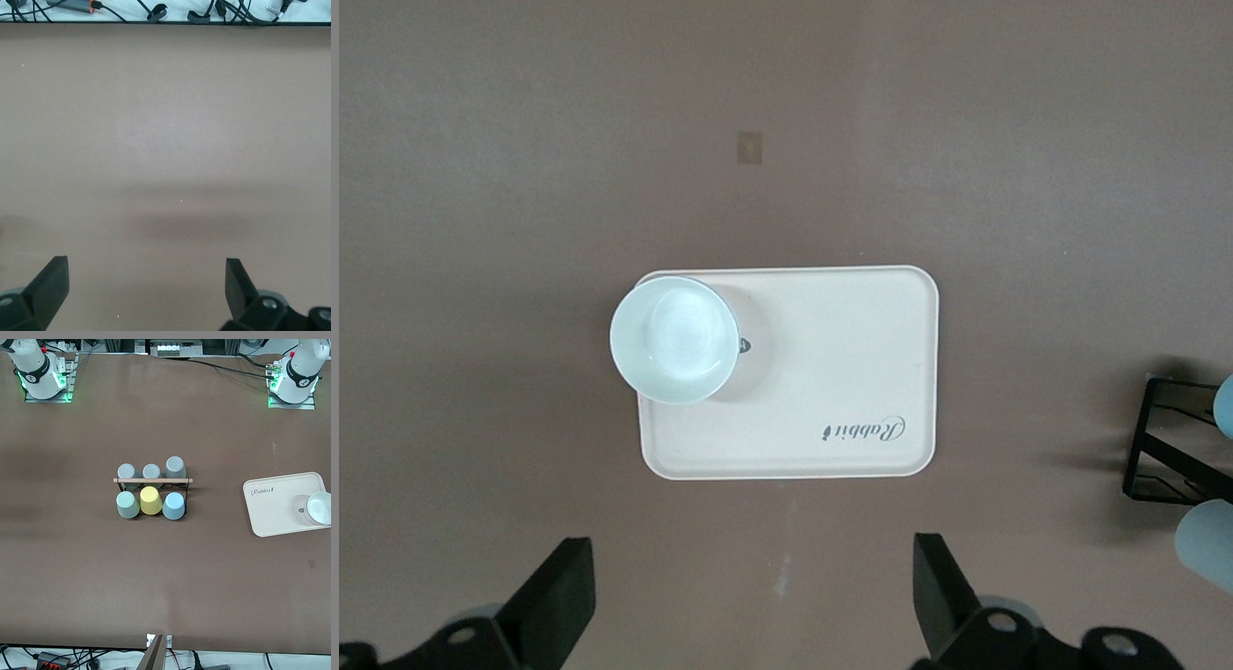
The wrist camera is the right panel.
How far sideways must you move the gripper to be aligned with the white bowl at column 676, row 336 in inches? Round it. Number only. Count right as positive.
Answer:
-4
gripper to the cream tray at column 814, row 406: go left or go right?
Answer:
right
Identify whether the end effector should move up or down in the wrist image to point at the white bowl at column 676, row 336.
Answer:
up
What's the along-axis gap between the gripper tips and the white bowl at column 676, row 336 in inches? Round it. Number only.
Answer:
15
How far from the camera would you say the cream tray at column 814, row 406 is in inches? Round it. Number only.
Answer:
22
